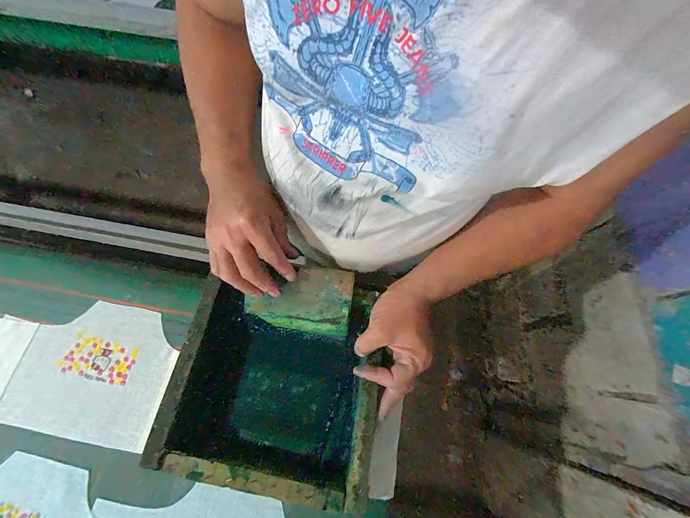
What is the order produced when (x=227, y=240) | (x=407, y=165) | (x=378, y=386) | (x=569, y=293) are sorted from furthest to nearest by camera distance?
(x=569, y=293) > (x=378, y=386) > (x=227, y=240) > (x=407, y=165)

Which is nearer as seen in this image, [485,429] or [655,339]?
[655,339]

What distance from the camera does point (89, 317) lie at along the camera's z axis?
1.379 ft

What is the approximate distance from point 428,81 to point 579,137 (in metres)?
0.129

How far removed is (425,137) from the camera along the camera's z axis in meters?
0.248

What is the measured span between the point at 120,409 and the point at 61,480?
0.090 m

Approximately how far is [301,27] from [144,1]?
0.993 m

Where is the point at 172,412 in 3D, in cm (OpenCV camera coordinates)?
(-19.9, 17.6, 33.7)

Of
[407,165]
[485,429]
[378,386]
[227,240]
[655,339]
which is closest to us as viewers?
[407,165]

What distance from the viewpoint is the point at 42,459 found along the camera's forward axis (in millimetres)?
358

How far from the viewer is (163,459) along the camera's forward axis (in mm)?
321

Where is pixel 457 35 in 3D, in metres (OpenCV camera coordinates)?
(0.073, -0.145, 0.190)

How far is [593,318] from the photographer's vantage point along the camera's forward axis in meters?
0.796

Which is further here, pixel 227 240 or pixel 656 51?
pixel 227 240

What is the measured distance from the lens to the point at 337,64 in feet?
0.768

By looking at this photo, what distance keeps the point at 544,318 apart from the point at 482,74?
3.299 ft

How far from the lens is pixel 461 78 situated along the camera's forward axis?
0.673 ft

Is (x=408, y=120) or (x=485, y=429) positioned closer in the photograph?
(x=408, y=120)

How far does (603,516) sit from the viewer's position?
0.683 meters

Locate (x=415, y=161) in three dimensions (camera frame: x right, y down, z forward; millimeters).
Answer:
(67, -93, 276)

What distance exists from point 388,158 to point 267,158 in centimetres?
16.8

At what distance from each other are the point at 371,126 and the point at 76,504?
54.0 cm

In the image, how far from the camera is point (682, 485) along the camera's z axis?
565 millimetres
